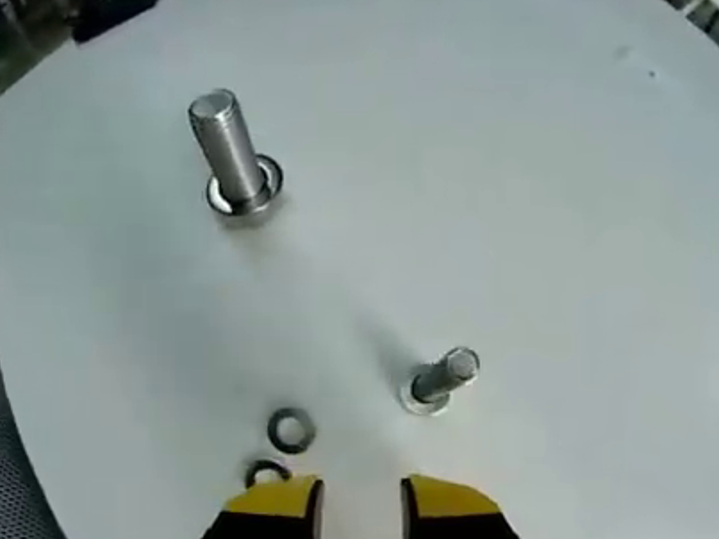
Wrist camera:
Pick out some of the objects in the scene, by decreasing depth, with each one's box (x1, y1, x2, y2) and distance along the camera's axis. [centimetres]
1. small metal ring: [205, 153, 284, 218], 16.4 cm
2. silver metal bolt: [187, 89, 282, 216], 14.8 cm
3. small metal ring: [398, 366, 451, 416], 14.6 cm

